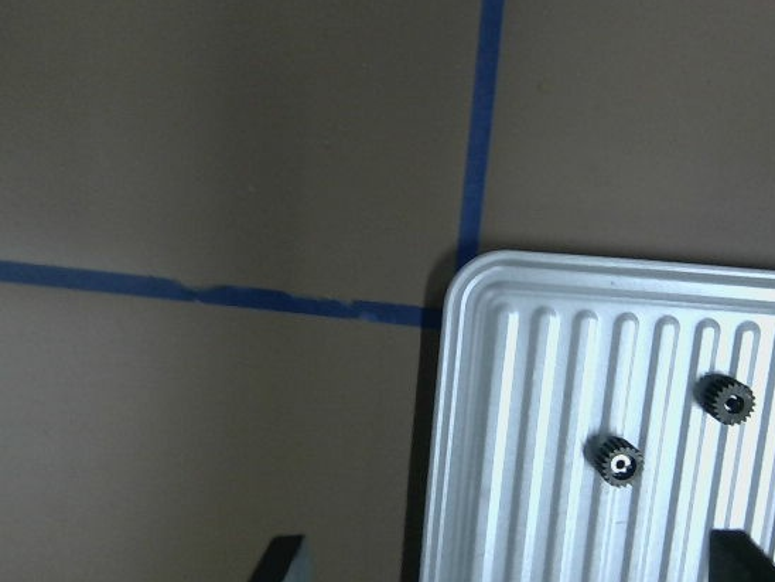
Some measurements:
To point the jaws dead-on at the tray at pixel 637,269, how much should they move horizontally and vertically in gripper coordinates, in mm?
73 millimeters right; 60 millimeters up

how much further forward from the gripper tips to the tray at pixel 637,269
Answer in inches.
~6.2 inches

